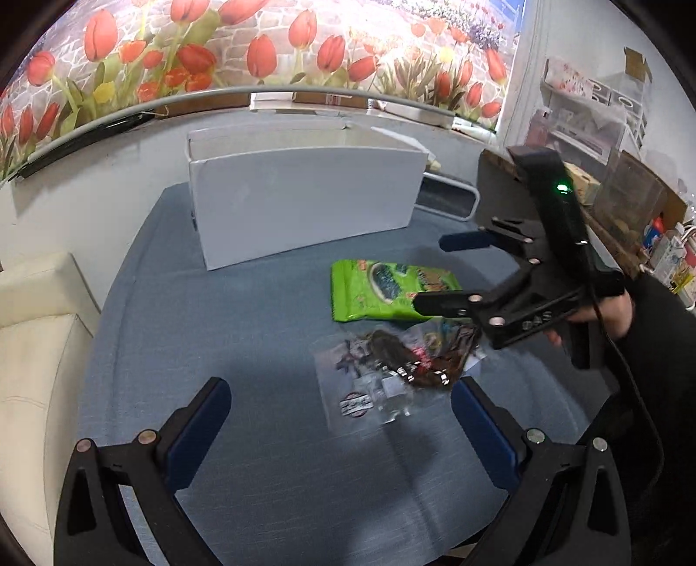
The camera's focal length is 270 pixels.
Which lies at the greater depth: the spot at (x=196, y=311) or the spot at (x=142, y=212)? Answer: the spot at (x=142, y=212)
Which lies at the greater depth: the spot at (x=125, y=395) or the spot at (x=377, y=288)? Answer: the spot at (x=377, y=288)
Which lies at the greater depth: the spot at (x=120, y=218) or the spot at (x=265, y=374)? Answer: the spot at (x=120, y=218)
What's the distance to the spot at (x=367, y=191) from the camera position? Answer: approximately 29.6 centimetres
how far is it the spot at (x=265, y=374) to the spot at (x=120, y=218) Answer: approximately 61.2 centimetres
